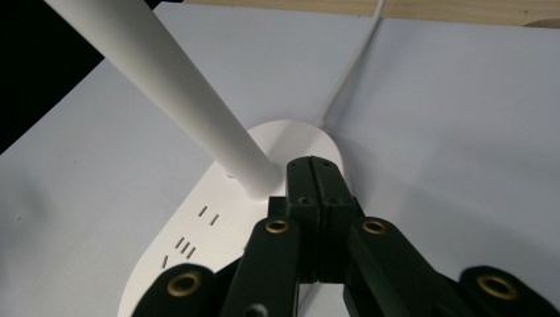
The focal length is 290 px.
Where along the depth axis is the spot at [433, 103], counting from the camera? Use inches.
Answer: 7.6 in
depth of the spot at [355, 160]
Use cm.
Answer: 19.6 cm
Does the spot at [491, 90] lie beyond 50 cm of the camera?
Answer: Nope
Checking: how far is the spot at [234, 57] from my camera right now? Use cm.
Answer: 31.9 cm
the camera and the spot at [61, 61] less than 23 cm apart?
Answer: Nope
